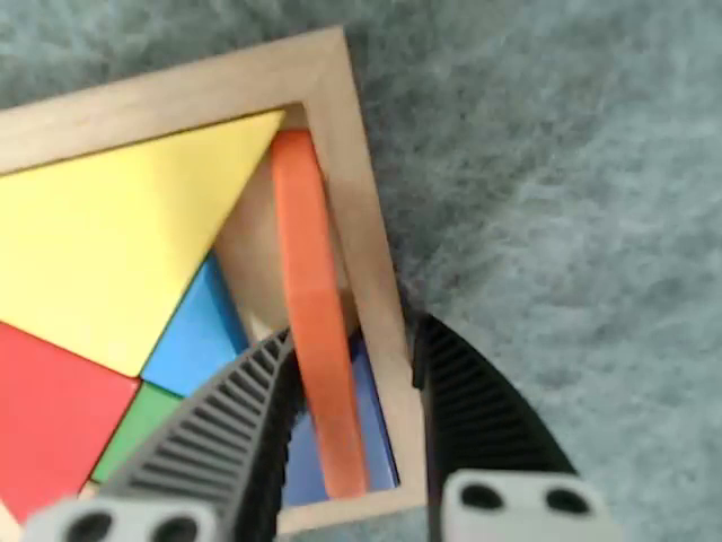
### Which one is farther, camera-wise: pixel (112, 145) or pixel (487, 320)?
pixel (487, 320)

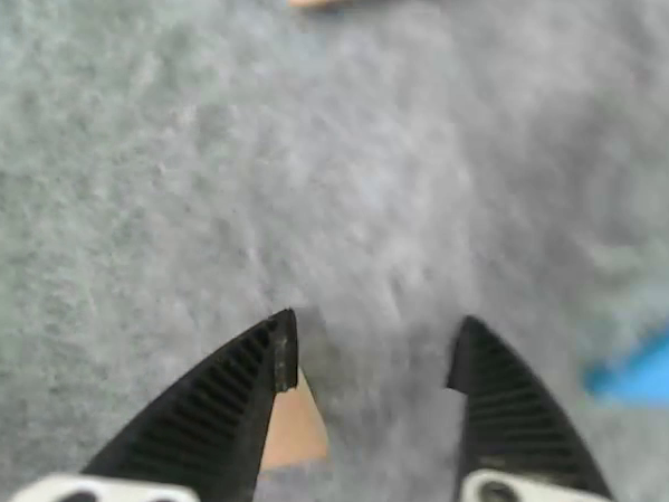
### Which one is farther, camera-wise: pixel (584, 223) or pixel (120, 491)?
pixel (584, 223)

